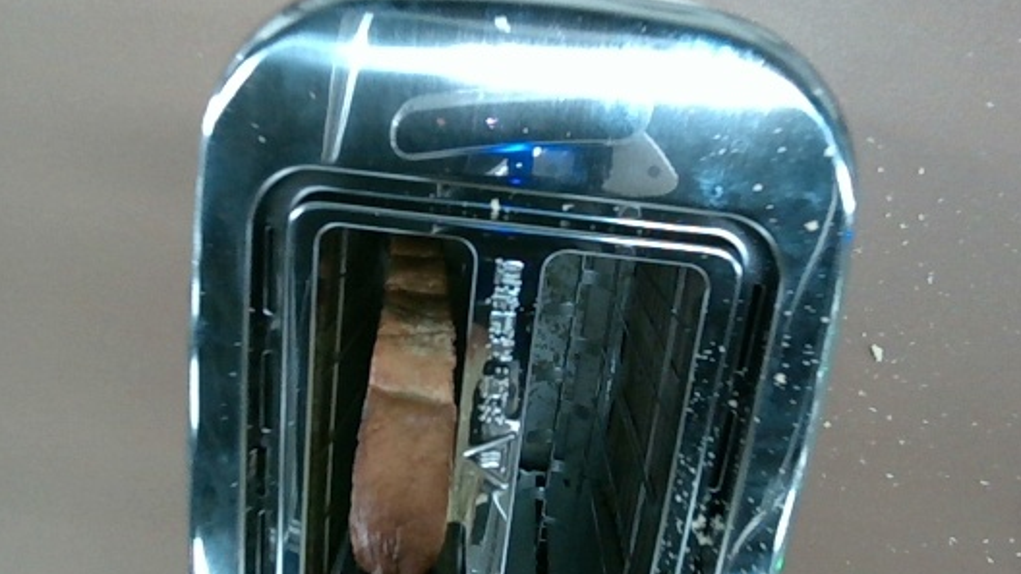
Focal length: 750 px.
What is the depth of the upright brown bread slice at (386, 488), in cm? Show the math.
Actual size: about 1.9 cm
Edges: (352, 484), (448, 496)
Apparent size = sqrt((448 - 352)^2 + (496 - 484)^2) = 97 px
Depth = focal length * actual size / apparent size = 750 * 1.9 / 97 = 14.7 cm
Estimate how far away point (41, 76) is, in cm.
35.3
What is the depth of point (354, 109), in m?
0.161
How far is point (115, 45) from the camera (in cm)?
34.6
